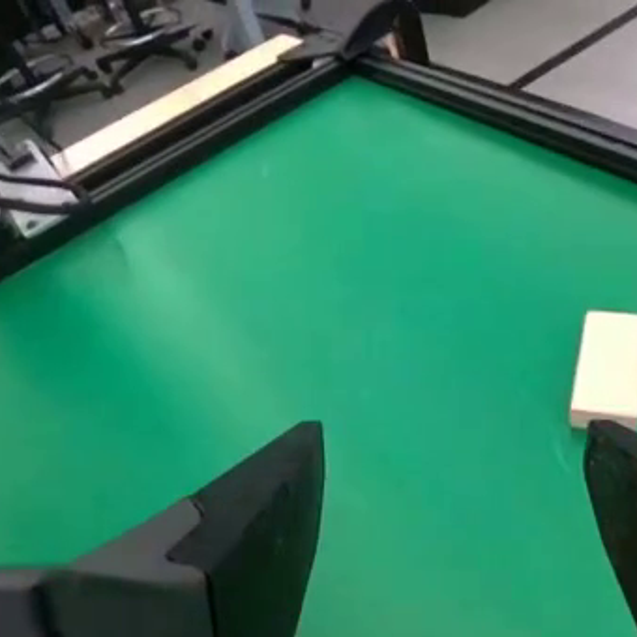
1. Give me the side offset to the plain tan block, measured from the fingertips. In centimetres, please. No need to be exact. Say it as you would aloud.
Nine centimetres to the right.
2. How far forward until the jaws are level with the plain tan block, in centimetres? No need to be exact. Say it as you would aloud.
Sixteen centimetres.
